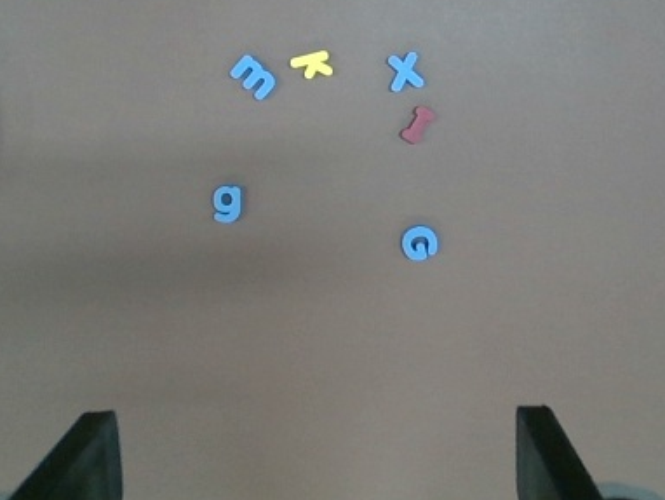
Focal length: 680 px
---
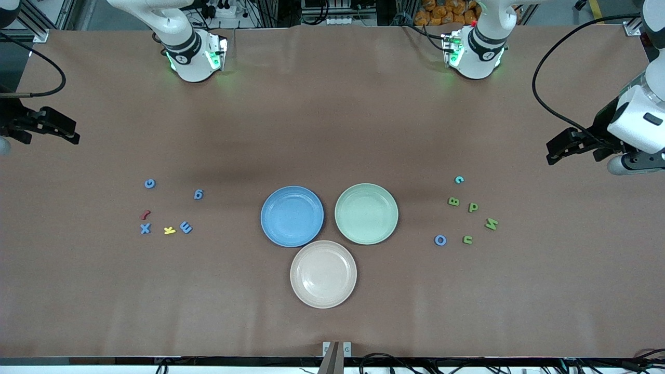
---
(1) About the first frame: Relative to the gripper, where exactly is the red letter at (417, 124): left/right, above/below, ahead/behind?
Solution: I'd say 6.2 cm right, 5.1 cm up and 43.9 cm forward.
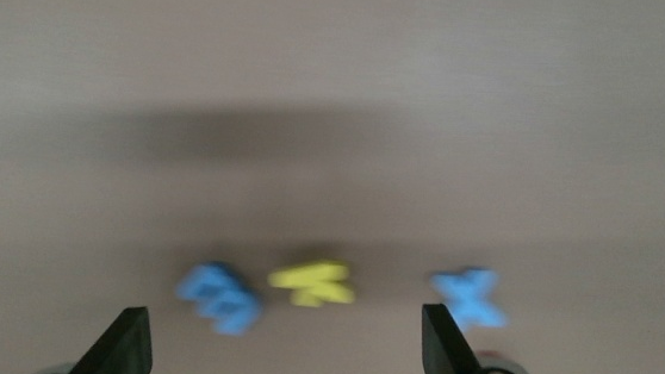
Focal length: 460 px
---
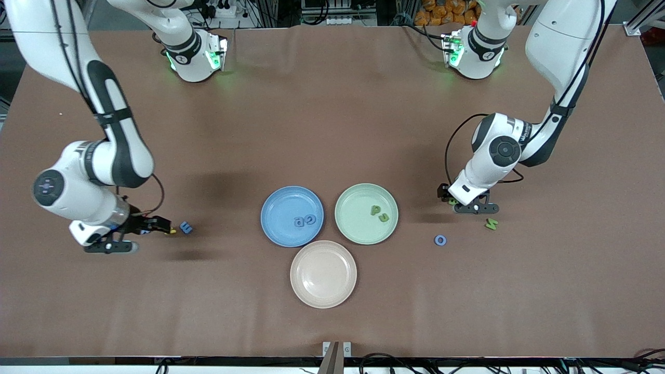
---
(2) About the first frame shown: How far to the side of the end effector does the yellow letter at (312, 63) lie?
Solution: Roughly 3.0 cm left.
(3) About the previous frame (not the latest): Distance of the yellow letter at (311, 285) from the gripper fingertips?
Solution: The fingertips are 8.1 cm from the yellow letter at (311, 285).
